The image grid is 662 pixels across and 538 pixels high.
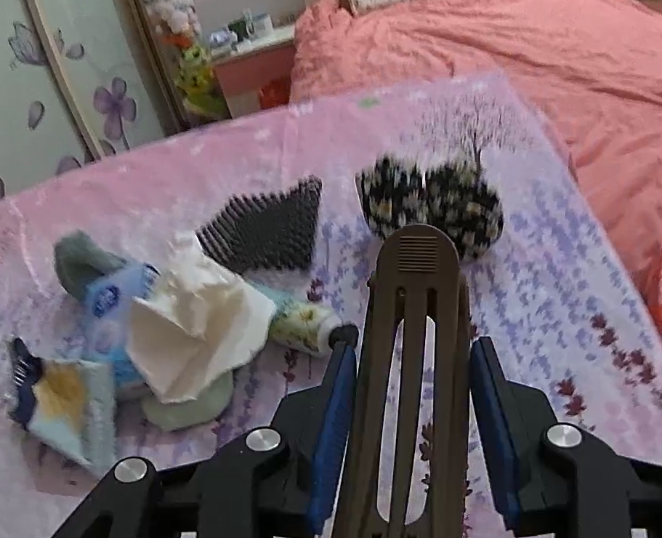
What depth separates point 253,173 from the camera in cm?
39.3

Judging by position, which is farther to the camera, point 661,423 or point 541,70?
point 541,70

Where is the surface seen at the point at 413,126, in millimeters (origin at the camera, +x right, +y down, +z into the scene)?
(72, -129, 385)

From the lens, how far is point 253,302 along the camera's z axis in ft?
0.74

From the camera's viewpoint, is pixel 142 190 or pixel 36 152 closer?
pixel 142 190

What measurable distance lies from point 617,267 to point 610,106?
0.84 m

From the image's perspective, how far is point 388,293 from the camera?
122mm

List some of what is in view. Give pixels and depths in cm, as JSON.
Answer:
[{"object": "grey sock", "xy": [82, 257], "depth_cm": 29.3}, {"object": "crumpled tissue", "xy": [198, 330], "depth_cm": 21.8}, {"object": "tube", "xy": [307, 330], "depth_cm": 22.1}, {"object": "coral bed", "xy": [634, 90], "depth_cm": 84.8}, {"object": "dark blue wrapper", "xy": [67, 403], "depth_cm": 21.4}, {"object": "blue tissue pack", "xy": [115, 301], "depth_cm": 25.0}]

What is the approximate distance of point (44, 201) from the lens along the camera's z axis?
1.682 feet

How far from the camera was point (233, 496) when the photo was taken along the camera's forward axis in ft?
0.22

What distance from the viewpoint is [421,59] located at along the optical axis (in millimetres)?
1216

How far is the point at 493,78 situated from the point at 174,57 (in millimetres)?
2204

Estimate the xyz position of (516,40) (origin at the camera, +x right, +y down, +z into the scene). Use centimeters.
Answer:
(57.5, -74.2, 122.0)

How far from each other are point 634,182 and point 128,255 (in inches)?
28.63

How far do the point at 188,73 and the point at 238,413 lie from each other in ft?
7.42

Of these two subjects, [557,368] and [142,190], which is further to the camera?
[142,190]

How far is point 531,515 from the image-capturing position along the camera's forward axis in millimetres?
60

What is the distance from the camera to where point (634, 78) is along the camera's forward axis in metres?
0.89
